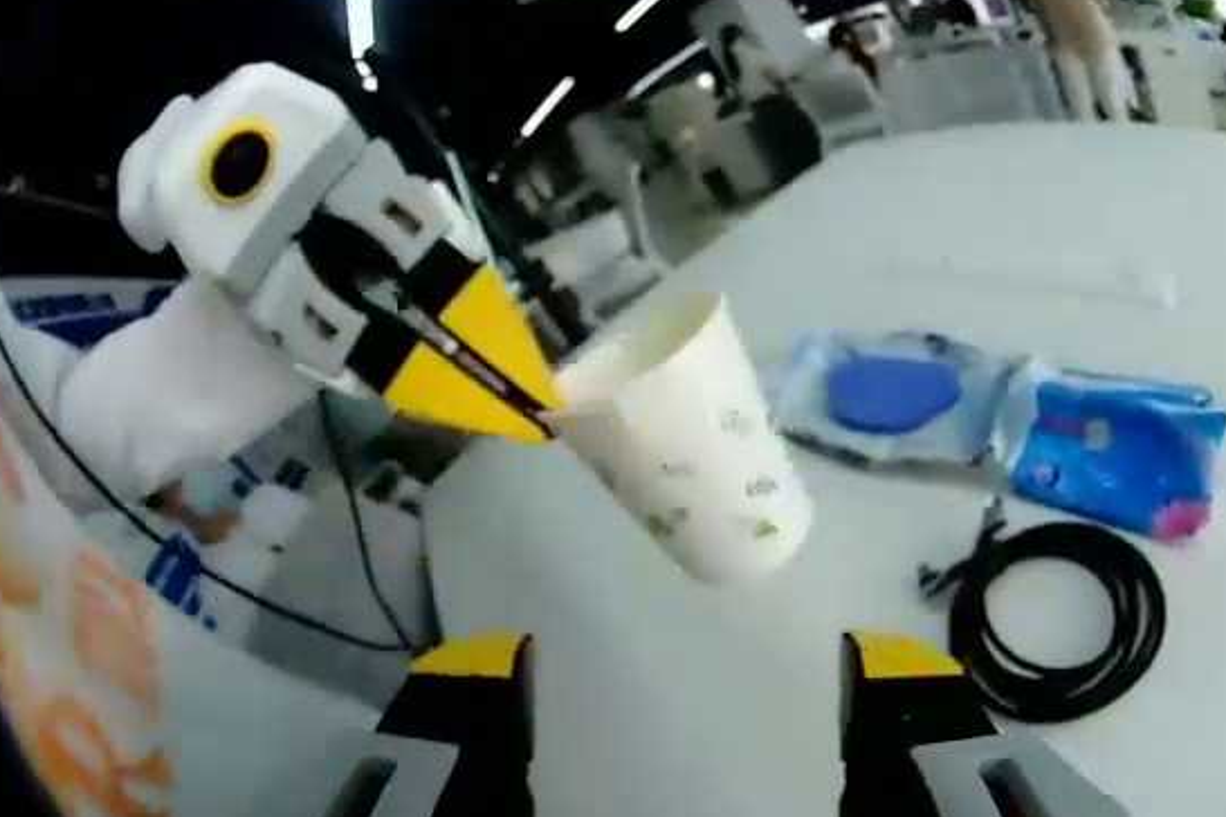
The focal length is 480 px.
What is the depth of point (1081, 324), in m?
0.256
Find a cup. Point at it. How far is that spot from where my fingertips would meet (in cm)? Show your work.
Where the fingertips would meet: pixel (715, 615), depth ≈ 12.8 cm
Cup: pixel (665, 411), depth ≈ 11.4 cm
Forward = object depth - fingertip depth = 11.4 - 12.8 = -1.4 cm
Right of the fingertips ≈ -1.4 cm
Down from the fingertips ≈ -5.8 cm
Total distance = sqrt(forward^2 + right^2 + down^2) = sqrt((-1.4)^2 + (-1.4)^2 + (-5.8)^2) = 6.1 cm
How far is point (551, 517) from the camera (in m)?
0.436
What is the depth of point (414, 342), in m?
0.121
